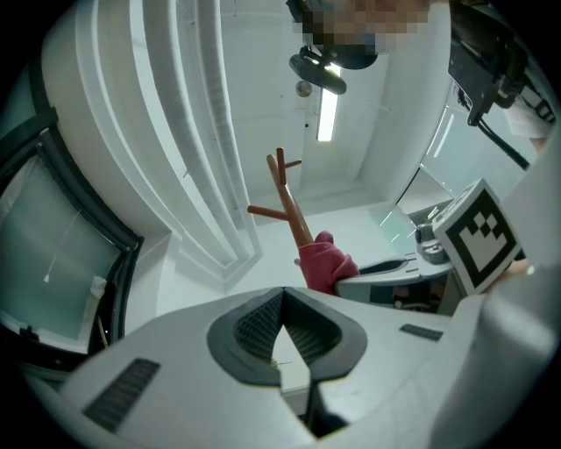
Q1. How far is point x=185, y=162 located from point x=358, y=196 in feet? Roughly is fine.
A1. approx. 9 feet

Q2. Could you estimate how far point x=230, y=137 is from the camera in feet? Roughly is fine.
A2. approx. 2 feet

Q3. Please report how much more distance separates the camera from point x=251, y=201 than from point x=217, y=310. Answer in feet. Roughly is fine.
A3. approx. 8 feet

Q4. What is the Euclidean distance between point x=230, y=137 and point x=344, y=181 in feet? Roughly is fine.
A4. approx. 9 feet

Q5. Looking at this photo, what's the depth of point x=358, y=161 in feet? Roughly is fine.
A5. approx. 8 feet

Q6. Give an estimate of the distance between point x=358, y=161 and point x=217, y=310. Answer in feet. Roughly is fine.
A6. approx. 10 feet

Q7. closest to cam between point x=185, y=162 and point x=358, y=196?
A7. point x=185, y=162

